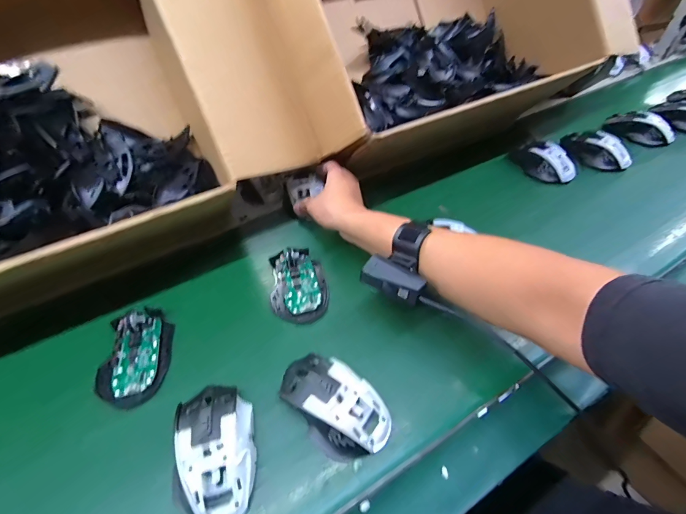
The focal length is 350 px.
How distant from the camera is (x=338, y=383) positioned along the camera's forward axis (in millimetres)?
336

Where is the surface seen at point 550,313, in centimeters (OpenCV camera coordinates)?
(18.3, 5.0, 30.8)

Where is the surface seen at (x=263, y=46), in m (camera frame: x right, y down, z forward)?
(-0.109, -0.290, 0.479)

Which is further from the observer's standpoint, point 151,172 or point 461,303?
point 151,172

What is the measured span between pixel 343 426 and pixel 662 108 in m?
0.901

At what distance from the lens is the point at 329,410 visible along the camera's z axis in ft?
1.039

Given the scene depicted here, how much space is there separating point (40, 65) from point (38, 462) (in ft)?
1.694

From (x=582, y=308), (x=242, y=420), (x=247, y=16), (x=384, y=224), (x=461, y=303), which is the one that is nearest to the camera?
(x=582, y=308)

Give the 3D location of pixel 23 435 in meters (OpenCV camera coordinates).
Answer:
(-0.347, 0.194, 0.378)

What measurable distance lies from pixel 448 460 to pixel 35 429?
1.464ft

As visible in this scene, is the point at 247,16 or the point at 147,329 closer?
the point at 147,329

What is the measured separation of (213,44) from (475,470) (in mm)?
536

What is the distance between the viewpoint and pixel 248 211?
584 millimetres

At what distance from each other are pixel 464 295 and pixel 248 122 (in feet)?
1.096

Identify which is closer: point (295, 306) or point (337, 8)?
point (295, 306)

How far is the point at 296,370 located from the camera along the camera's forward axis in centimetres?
35.9

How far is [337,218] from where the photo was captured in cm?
45.2

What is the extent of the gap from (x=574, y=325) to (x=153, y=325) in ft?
1.439

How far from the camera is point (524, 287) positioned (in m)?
0.326

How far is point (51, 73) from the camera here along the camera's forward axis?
491 millimetres

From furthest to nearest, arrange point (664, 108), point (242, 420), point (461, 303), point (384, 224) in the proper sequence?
point (664, 108) > point (384, 224) > point (461, 303) > point (242, 420)

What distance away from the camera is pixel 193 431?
1.005ft

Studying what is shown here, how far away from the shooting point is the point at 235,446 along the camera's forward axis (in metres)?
0.300
